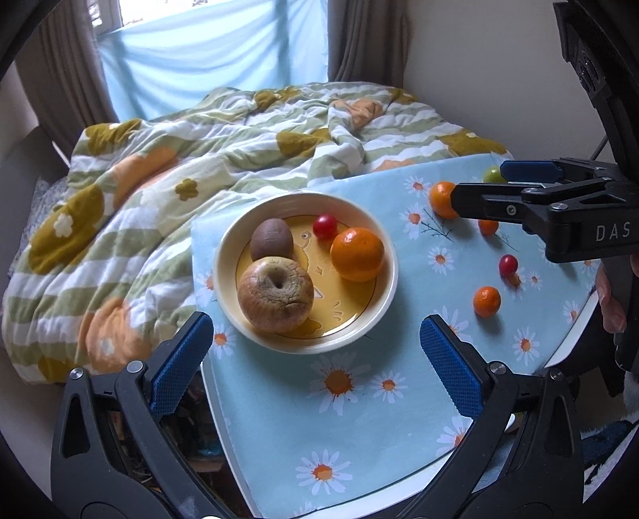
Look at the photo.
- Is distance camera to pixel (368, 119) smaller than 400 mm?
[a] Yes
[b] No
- [b]
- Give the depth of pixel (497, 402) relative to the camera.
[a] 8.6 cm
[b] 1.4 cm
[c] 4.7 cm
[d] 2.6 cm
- [c]
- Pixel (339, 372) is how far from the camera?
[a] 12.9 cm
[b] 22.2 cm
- [b]
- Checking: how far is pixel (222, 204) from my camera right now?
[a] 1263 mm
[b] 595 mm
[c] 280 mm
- [b]
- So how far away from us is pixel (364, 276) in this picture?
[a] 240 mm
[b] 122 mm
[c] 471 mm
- [a]
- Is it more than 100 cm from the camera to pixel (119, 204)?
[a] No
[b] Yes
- [a]
